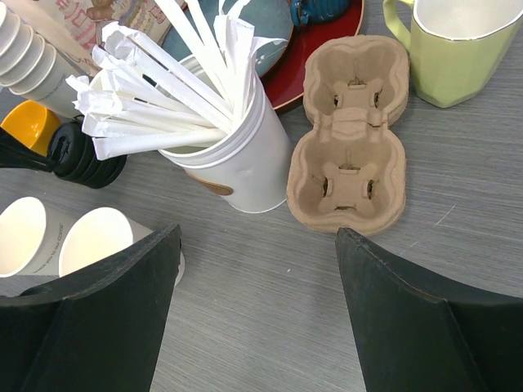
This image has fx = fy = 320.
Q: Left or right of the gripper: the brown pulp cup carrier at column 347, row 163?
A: I'd say right.
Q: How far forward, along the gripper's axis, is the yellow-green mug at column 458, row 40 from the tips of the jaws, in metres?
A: Estimated 0.174 metres.
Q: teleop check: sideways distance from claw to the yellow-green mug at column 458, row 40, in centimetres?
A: That's 15.7 centimetres right.
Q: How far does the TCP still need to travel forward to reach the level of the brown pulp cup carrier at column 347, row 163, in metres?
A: About 0.158 metres, forward only.
